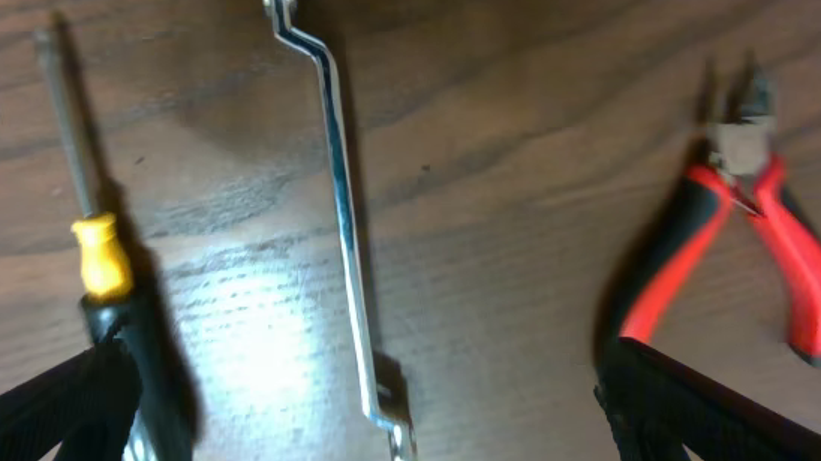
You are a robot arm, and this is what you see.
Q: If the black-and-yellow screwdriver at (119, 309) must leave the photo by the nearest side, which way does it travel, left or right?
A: Left
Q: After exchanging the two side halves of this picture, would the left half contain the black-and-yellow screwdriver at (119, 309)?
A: No
